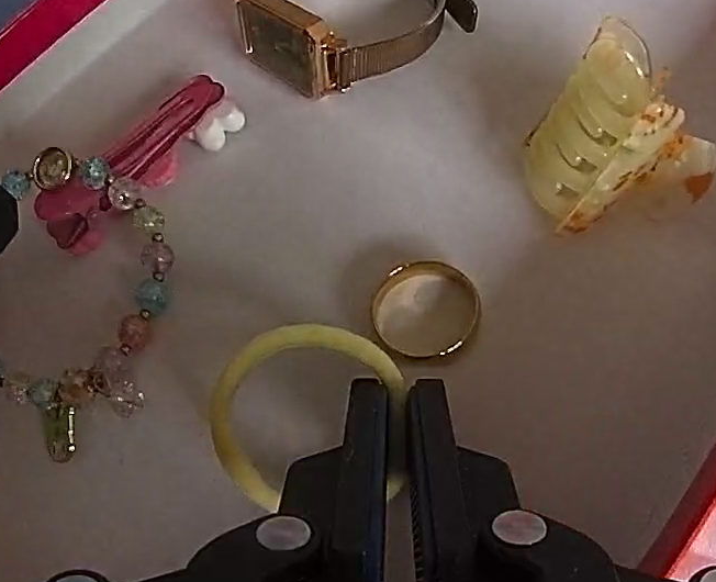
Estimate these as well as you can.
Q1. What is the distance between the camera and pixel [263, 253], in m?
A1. 0.158 m or so.

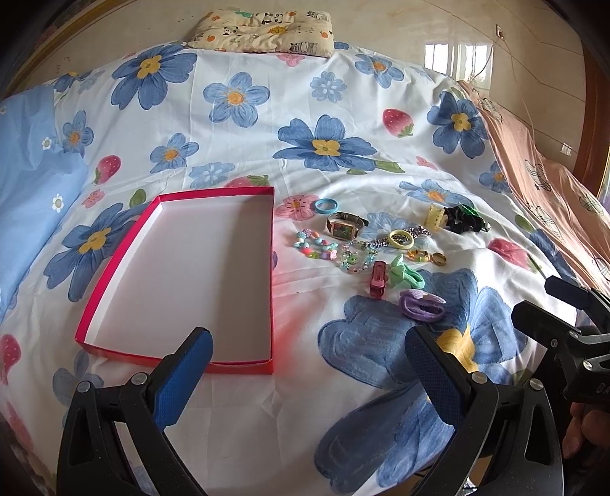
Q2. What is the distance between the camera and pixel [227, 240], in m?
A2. 0.303 m or so.

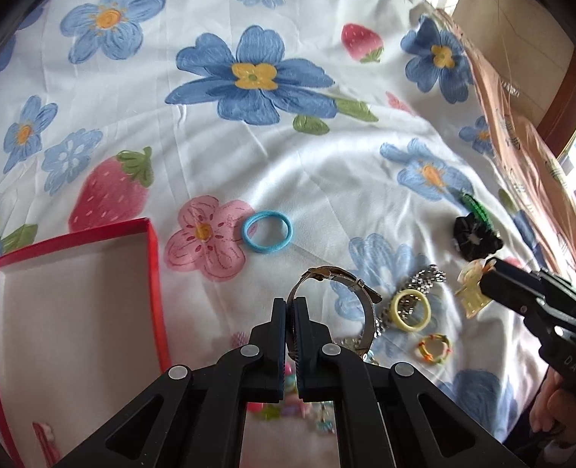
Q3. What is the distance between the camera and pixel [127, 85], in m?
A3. 0.252 m or so.

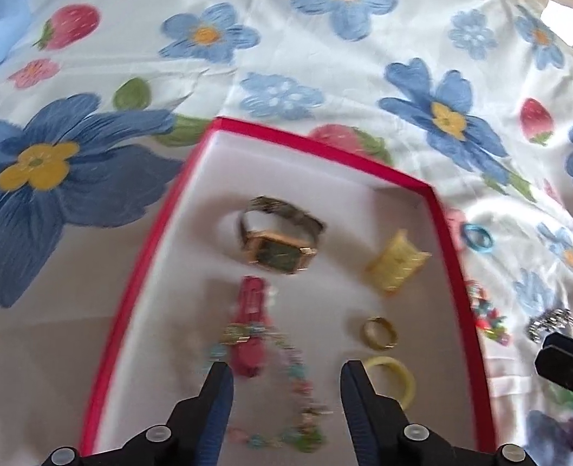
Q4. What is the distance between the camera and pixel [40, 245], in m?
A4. 0.195 m or so.

